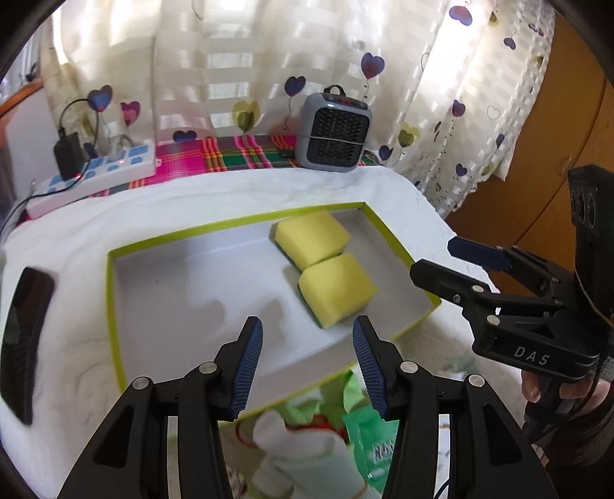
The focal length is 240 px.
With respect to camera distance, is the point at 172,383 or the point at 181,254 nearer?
the point at 172,383

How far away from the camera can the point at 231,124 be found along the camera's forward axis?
1.237ft

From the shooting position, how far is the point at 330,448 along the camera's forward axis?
0.121 m

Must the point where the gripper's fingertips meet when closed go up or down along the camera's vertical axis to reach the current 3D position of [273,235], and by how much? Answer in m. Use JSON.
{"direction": "up", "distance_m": 0.060}

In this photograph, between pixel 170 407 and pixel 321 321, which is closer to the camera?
pixel 170 407

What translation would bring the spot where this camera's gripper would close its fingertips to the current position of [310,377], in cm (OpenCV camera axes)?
(0.3, 5.4, 3.5)

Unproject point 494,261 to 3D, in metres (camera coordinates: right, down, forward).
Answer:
(0.154, 0.001, 0.148)

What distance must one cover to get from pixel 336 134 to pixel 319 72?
15.2cm

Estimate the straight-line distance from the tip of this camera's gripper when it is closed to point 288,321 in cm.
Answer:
6.3

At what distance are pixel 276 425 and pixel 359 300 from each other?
0.114 m

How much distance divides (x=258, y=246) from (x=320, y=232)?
62 millimetres

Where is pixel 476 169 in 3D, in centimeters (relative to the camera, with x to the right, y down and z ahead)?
(62.4, -33.3, 65.2)

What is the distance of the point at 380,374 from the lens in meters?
0.074

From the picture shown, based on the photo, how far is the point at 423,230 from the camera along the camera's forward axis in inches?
13.30

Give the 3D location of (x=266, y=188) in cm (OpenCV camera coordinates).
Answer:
(-5.5, -9.9, 31.1)

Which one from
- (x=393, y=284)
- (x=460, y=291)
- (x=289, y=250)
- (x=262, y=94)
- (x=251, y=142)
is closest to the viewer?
(x=460, y=291)

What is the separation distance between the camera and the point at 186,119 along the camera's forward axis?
0.319m

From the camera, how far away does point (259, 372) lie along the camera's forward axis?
6.26 inches

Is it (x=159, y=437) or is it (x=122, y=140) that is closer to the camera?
(x=159, y=437)

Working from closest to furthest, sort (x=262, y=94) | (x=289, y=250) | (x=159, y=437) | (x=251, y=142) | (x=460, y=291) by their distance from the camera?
(x=159, y=437) < (x=460, y=291) < (x=289, y=250) < (x=262, y=94) < (x=251, y=142)

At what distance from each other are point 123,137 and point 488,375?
0.639 meters

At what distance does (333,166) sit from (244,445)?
38.6 cm

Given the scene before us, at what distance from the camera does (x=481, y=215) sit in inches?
31.02

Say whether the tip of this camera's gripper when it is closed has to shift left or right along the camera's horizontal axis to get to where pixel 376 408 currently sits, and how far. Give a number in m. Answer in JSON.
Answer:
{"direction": "right", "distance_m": 0.026}

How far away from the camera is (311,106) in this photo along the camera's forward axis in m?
0.293

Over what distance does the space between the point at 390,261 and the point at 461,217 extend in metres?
0.872

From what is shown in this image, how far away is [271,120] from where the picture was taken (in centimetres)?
39.9
